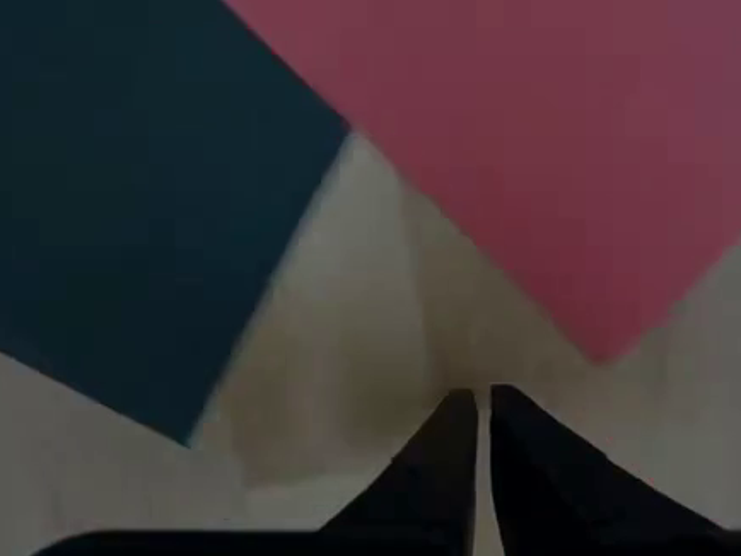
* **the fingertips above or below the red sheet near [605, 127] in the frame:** below
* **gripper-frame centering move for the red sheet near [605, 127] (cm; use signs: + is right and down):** 2.4, -5.1
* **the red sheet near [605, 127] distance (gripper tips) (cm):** 5.9
